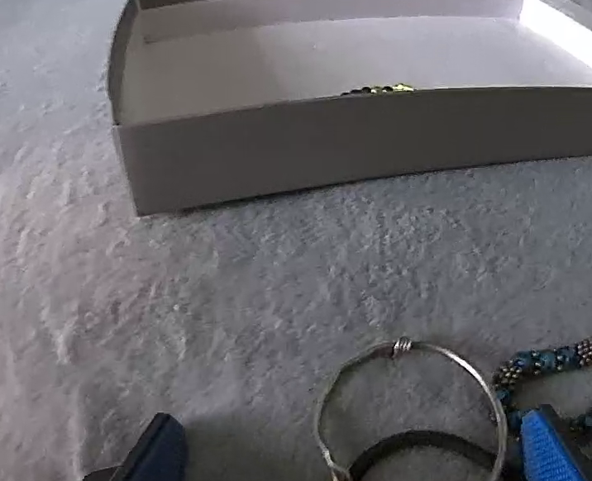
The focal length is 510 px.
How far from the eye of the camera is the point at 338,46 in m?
0.287

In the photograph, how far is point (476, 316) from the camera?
139 millimetres

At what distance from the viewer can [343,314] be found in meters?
0.140

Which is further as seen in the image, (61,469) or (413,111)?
(413,111)

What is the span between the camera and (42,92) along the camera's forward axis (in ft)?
0.858

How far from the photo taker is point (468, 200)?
178 mm

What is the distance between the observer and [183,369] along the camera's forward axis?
0.127 m

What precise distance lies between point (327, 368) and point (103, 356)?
0.061 m

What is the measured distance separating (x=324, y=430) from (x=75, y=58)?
0.289 m

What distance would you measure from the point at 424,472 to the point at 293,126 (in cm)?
10.8

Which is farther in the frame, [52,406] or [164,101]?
[164,101]

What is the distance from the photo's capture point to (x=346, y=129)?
0.165 metres

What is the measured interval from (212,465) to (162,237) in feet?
0.269

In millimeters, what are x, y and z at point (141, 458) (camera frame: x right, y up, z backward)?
(-31, -41, -89)

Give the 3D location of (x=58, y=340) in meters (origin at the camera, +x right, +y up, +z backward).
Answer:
(-0.069, -0.027, -0.134)

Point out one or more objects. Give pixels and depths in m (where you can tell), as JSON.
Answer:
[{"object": "small bracelet", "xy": [381, 88]}, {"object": "silver bangle", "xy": [411, 430]}, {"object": "shallow grey box", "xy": [405, 135], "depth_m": 0.172}]

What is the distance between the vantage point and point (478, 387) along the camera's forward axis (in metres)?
0.121

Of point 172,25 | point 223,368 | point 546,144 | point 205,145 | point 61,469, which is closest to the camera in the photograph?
point 61,469
